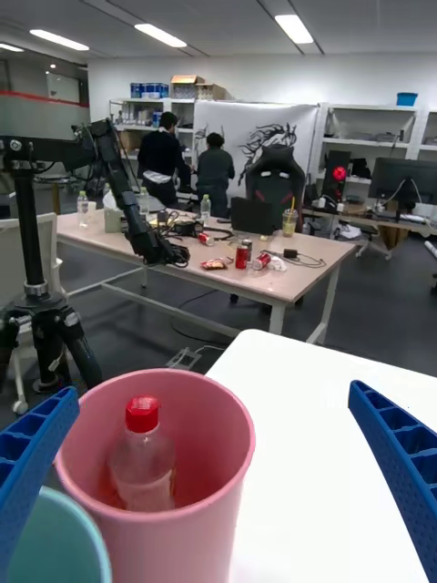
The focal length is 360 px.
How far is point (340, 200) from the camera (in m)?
3.420
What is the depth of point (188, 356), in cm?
227.4
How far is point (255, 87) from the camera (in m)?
6.289
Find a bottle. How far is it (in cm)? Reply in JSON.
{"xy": [143, 460], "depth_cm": 33.6}
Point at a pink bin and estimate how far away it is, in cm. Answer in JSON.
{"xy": [196, 510], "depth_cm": 23.8}
